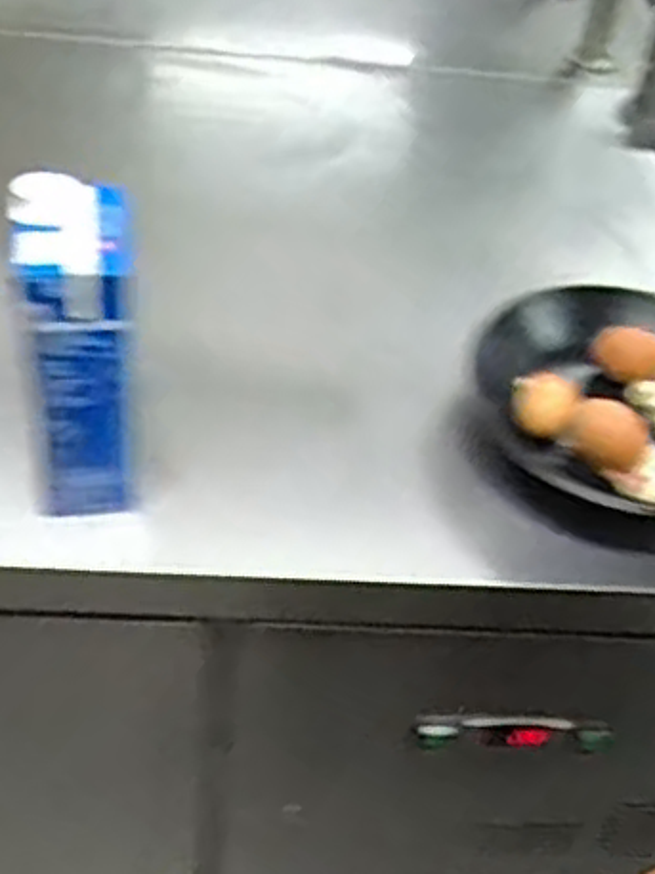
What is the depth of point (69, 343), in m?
0.69
